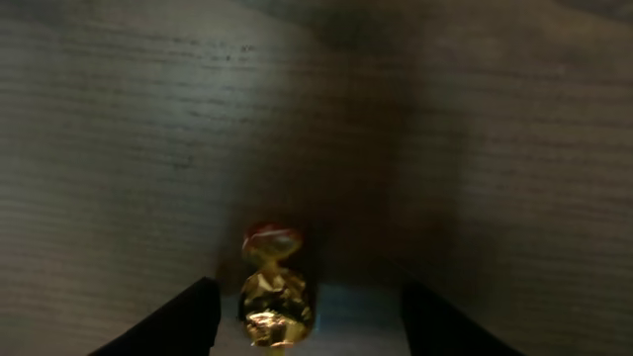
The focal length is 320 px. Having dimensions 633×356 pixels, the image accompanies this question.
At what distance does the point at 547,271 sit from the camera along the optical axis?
0.094m

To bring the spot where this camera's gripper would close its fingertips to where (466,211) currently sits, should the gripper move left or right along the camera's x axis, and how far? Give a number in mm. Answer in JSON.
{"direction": "right", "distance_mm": 42}

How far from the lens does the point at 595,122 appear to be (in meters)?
0.082

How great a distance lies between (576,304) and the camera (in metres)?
0.097

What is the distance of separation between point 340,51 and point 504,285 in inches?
3.25

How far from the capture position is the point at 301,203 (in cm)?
9.2

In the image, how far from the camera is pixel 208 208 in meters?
0.094

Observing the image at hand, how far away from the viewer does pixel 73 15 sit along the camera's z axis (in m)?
0.081

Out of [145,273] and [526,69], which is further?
[145,273]

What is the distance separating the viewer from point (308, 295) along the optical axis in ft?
0.308

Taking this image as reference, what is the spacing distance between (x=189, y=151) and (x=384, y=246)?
0.062 meters

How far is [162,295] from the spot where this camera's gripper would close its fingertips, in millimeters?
50

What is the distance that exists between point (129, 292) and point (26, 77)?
0.068 m

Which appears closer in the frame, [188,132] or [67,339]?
[188,132]

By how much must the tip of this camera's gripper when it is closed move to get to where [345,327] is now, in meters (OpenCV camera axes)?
(0.010, 0.016, 0.004)

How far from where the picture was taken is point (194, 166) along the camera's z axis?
0.298 feet

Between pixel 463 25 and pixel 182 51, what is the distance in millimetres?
70

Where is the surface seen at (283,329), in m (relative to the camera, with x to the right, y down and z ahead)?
(-0.008, 0.040, 0.087)

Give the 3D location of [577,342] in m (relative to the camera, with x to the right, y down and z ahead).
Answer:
(0.082, 0.050, 0.100)

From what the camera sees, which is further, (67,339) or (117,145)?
(67,339)

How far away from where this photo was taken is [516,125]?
0.083 m

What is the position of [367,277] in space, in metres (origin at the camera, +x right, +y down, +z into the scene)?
(0.016, 0.029, 0.098)

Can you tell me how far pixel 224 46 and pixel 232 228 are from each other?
5.0cm

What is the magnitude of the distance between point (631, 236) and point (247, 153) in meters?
0.110

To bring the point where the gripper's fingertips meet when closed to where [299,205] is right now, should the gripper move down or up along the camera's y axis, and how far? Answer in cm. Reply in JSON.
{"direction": "up", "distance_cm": 2.4}
